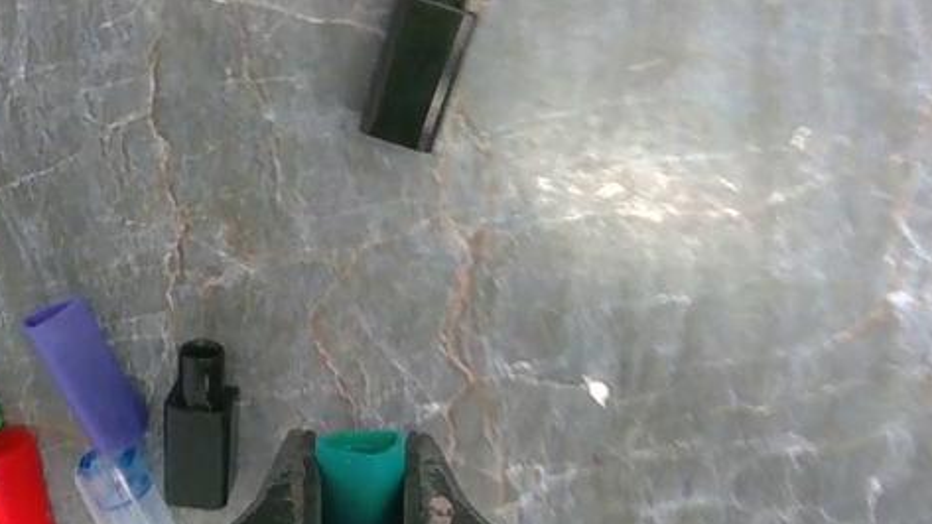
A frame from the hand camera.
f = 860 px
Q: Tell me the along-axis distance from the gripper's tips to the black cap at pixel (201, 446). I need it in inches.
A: 0.4 in
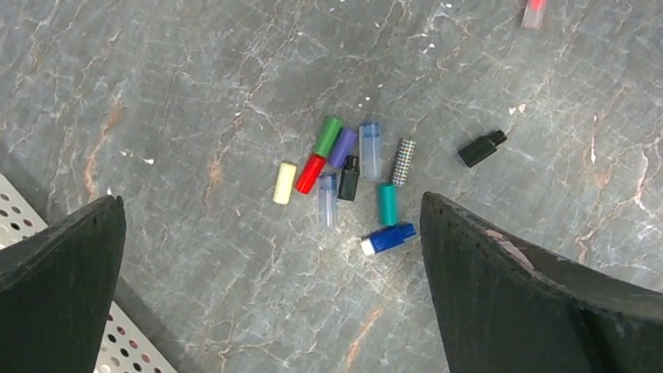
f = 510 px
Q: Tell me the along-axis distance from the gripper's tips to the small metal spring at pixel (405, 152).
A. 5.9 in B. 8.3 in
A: A
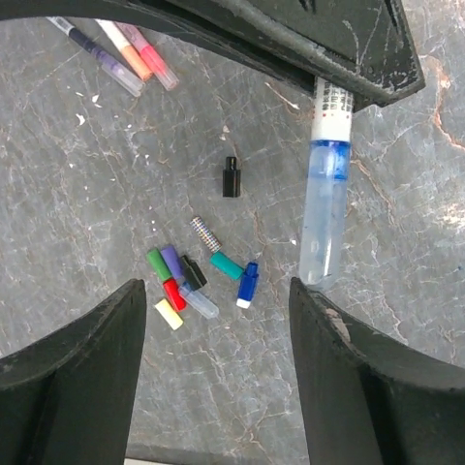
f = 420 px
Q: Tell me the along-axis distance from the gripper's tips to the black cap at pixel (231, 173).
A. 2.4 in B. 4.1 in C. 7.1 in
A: C
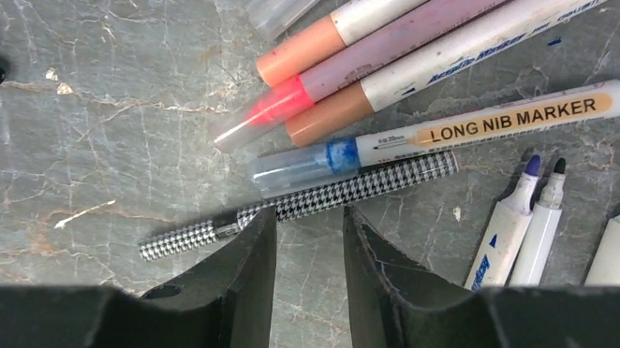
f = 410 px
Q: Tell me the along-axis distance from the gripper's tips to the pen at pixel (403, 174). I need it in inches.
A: 0.3 in
